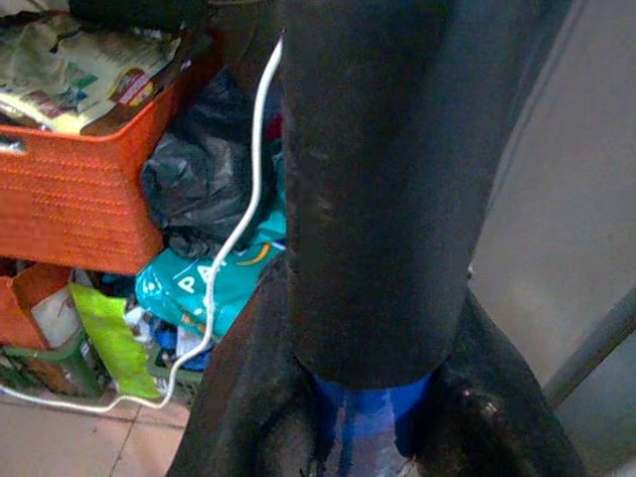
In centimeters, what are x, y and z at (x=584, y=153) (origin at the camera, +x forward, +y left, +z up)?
(24.6, -16.3, 4.9)

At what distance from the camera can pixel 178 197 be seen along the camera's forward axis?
45.7 centimetres

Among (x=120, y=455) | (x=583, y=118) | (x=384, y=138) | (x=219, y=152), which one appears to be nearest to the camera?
(x=384, y=138)

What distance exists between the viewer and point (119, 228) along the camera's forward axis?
466 mm

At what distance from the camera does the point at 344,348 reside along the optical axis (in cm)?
5.6

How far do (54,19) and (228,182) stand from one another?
38.2cm

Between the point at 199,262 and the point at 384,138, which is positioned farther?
the point at 199,262

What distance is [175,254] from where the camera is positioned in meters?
0.533

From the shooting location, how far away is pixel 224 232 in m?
0.499

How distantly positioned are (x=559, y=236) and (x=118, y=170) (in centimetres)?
39.2

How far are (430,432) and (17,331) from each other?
0.807m

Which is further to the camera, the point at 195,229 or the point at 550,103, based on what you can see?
the point at 195,229

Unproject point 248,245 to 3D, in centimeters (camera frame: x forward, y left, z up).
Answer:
(54.3, 9.2, -1.7)

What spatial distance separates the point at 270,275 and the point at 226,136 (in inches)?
16.86

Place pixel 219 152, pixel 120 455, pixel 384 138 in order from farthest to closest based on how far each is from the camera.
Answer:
pixel 120 455
pixel 219 152
pixel 384 138

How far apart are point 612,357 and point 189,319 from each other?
1.399 feet

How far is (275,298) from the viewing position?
2.72 inches

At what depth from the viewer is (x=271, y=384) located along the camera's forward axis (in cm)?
5.7

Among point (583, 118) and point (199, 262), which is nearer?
point (583, 118)

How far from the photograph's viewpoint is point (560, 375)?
244mm

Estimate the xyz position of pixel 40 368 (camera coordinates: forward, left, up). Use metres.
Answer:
(0.740, 0.506, -0.247)

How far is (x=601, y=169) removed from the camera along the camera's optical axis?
0.752 feet

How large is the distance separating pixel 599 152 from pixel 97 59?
53.8 centimetres
